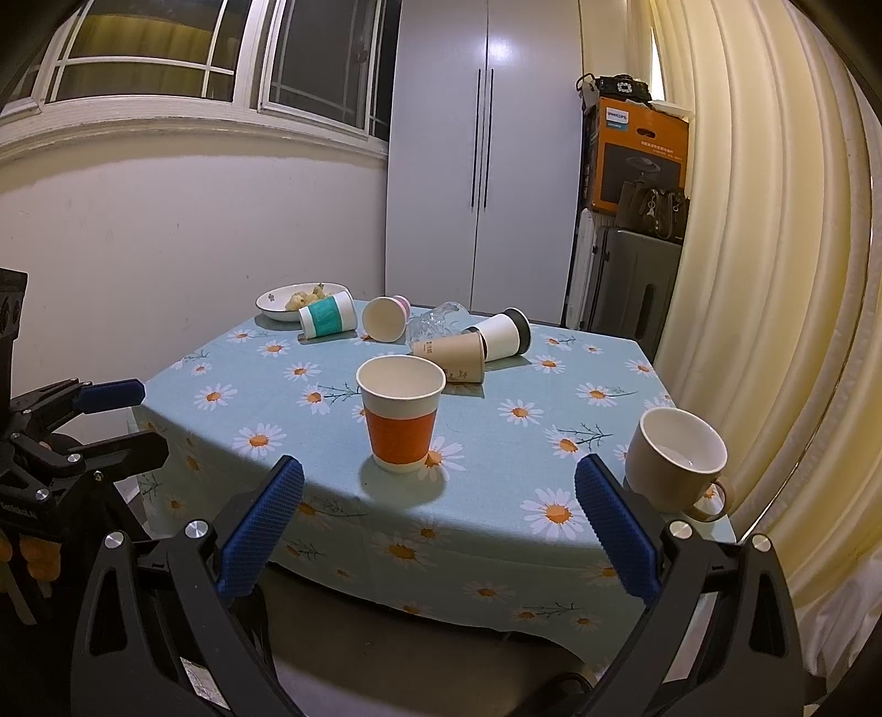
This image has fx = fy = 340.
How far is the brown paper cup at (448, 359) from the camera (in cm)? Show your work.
Physical size ≈ 5.6 cm
Edge pixels: (448, 336), (448, 380)
Size in pixels = 380 − 336 = 44 px
Depth = focal length × physical size / size in pixels = 340 × 5.6 / 44 = 43.3 cm
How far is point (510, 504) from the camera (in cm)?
27.4
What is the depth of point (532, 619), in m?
0.308
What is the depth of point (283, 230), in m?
1.019
